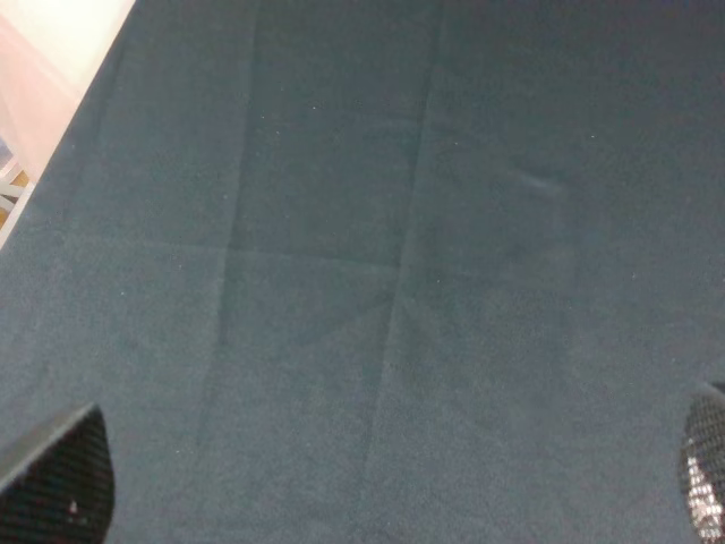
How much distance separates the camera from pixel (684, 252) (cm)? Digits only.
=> 41.6
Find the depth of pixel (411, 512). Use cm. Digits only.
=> 33.9
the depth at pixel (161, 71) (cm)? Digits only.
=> 48.7
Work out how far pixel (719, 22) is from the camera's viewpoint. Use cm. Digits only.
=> 52.4
